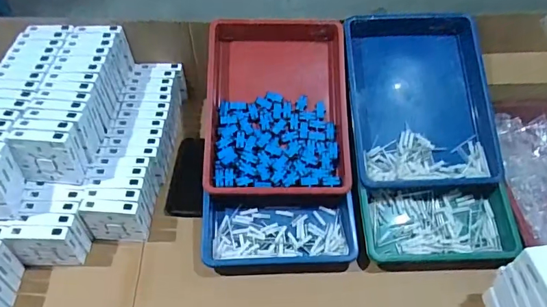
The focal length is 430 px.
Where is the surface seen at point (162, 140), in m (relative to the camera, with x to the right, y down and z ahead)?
(-0.192, -0.023, 0.738)

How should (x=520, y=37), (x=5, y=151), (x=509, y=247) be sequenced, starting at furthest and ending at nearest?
(x=520, y=37), (x=509, y=247), (x=5, y=151)

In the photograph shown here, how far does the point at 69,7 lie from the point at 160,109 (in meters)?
1.779

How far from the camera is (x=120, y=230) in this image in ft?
2.234

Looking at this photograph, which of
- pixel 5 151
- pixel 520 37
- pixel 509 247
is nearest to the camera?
pixel 5 151

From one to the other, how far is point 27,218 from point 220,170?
29.3 centimetres

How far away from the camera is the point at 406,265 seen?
65.1cm

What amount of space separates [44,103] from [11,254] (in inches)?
9.04

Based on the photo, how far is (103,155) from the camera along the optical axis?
700 mm

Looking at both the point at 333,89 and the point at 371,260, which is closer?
the point at 371,260

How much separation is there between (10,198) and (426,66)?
2.346 feet

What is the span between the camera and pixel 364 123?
2.429 ft

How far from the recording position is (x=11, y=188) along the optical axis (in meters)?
0.614

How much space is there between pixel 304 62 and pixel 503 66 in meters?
0.579

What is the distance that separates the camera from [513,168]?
751 millimetres

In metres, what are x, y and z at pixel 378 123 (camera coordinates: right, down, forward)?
(0.183, -0.053, 0.746)

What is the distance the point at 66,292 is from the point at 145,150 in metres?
0.246

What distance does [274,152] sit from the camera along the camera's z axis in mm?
712

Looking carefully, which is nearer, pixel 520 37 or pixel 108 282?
pixel 108 282

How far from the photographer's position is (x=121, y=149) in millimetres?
710

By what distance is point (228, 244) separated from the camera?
0.672 m

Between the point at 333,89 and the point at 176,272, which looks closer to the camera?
the point at 176,272

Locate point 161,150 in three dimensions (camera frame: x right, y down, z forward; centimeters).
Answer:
(-19.3, -0.5, 73.3)
